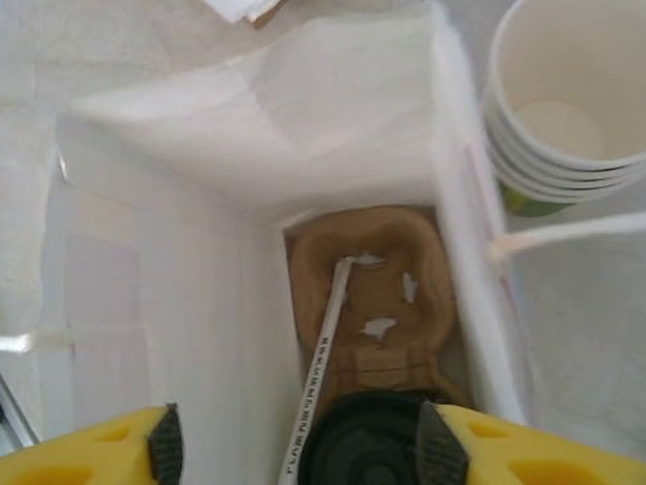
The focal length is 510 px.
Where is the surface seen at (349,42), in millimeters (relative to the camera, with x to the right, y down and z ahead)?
(7, -55, 140)

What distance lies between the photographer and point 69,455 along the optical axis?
2.73 inches

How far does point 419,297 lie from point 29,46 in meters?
0.449

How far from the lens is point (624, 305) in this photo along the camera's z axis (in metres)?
0.354

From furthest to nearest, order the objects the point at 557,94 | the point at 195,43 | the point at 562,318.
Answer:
the point at 195,43 → the point at 562,318 → the point at 557,94

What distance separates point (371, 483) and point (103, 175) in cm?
18.9

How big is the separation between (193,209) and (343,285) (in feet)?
0.547

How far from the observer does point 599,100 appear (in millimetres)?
289

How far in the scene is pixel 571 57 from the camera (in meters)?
0.265

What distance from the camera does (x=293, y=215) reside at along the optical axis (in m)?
0.341

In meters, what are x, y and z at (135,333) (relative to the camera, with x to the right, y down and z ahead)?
(-0.066, 0.032, 0.176)

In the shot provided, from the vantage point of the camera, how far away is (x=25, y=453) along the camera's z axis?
6.9 cm

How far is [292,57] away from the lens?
142mm

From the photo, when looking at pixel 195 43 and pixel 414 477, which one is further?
pixel 195 43

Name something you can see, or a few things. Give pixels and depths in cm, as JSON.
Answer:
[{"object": "wrapped white stick", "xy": [315, 378], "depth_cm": 33.4}, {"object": "brown carrier", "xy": [382, 284], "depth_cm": 38.1}, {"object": "takeout coffee", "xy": [365, 479], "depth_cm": 24.9}, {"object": "white paper bag", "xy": [161, 278], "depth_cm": 19.7}]

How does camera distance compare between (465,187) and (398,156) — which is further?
(398,156)

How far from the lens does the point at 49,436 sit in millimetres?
138

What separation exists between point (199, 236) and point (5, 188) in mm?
342
